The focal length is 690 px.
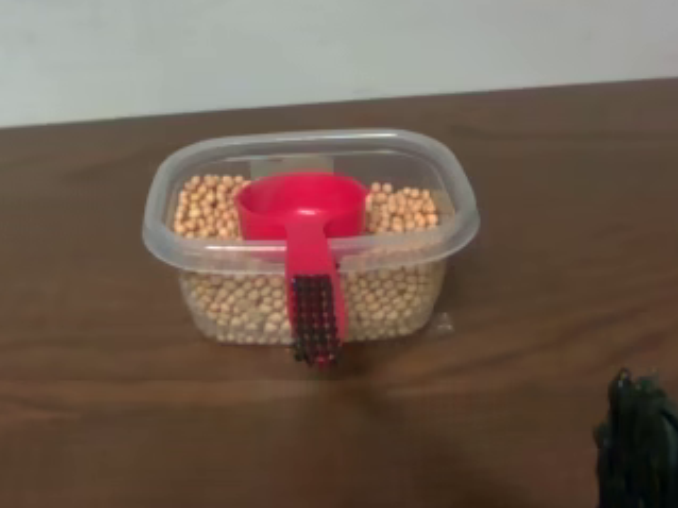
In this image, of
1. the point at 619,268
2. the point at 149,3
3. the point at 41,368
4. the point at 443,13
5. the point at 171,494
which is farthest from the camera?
the point at 443,13

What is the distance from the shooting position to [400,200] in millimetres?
380

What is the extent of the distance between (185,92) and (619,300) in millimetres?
381

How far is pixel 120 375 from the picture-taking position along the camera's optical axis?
33.6cm

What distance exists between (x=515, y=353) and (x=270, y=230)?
13.3cm

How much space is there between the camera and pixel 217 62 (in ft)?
1.89

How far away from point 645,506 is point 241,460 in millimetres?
231

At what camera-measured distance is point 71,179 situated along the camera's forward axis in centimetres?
50.3

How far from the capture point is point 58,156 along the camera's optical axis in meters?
0.53

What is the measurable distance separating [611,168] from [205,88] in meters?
0.33

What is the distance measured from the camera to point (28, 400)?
1.054 ft

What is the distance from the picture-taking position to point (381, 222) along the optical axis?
0.37 meters

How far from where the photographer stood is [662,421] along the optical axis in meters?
0.09

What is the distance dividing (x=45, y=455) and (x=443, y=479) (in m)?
0.17

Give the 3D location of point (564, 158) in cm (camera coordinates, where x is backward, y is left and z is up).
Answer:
(-52.4, -16.1, 7.0)

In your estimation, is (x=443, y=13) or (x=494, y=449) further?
(x=443, y=13)

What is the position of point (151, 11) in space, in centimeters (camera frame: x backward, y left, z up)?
(-54.2, 15.4, 19.9)

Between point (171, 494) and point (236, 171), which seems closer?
point (171, 494)

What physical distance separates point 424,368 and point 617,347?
0.10m

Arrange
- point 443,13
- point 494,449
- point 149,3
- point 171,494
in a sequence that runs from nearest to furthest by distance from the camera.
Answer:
point 171,494 → point 494,449 → point 149,3 → point 443,13

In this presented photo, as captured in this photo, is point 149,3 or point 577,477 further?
point 149,3

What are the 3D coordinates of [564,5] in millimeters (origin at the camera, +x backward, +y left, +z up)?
(-597, -187, 209)

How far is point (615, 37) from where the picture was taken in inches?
24.40
